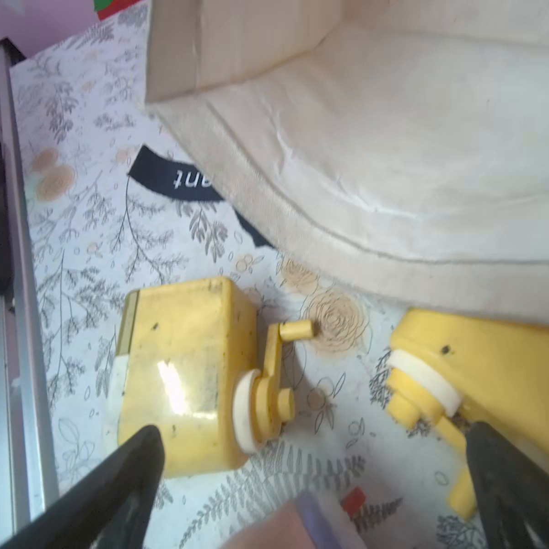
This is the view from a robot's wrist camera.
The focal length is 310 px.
lateral correction for the yellow pencil sharpener (cm; positive means left) ... 6
the yellow pencil sharpener depth (from camera) (cm) ... 14
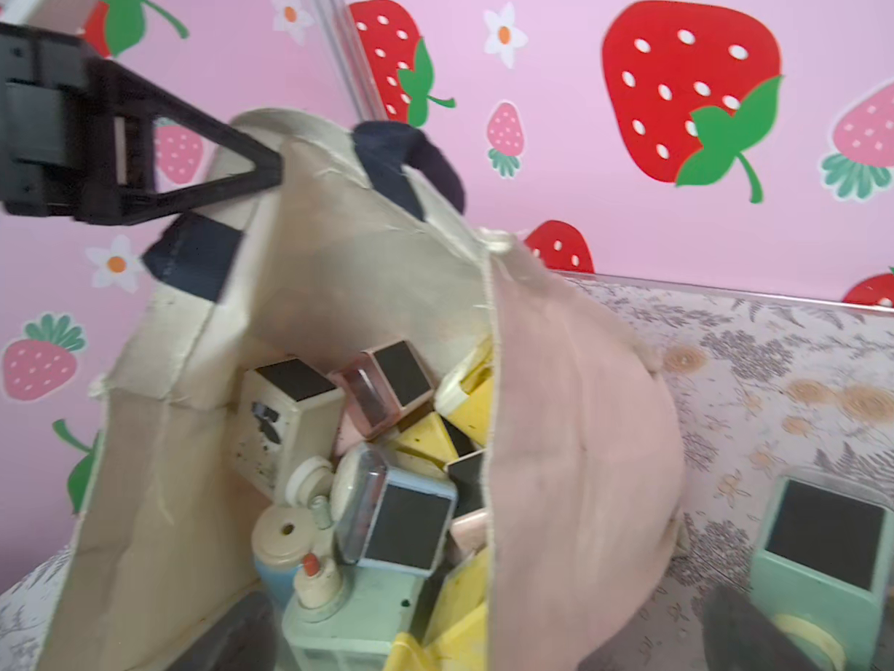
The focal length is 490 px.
lateral correction for the navy strap near (389, 143) (cm; count left as positive) ... 4
the navy strap near (389, 143) depth (from camera) (cm) ... 19
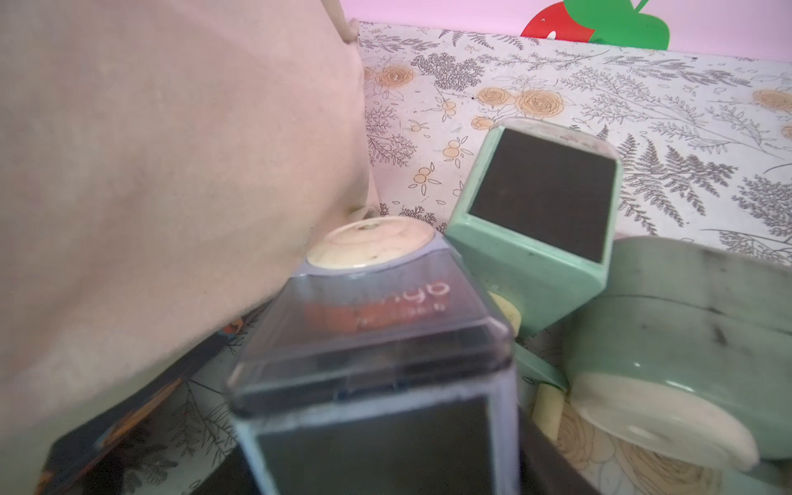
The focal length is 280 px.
lateral correction for the sage-green sharpener near (532, 225) (cm; use signs: + is left) ... -5
the sage-green sharpener near (532, 225) depth (from camera) (cm) ... 10
